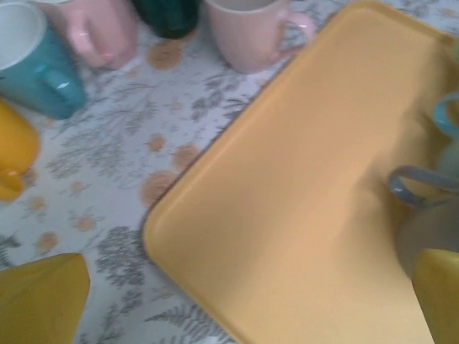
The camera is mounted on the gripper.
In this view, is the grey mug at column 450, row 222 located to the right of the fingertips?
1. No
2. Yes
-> 2
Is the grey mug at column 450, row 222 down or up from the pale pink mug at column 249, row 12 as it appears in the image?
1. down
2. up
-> 1
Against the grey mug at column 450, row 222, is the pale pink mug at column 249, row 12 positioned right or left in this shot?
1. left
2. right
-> 1
